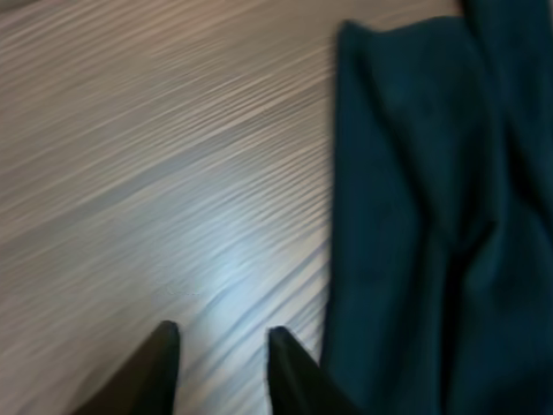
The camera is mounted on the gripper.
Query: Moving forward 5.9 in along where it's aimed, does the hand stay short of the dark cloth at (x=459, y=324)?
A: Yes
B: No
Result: B: No
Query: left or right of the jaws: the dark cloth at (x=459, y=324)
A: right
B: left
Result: A: right
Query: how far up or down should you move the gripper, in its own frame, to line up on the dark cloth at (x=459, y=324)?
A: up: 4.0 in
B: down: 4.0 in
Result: B: down: 4.0 in
